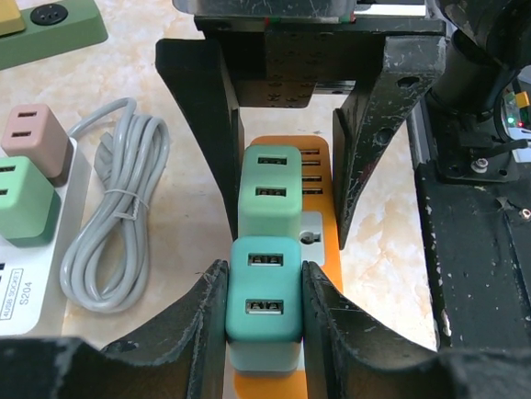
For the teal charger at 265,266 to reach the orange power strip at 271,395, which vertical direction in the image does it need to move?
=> down
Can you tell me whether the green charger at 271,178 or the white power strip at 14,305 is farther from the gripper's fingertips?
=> the white power strip
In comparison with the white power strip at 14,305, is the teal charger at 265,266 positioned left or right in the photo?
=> right
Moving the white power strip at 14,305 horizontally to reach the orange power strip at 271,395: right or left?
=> right
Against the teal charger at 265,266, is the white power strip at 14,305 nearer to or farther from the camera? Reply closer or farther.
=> farther
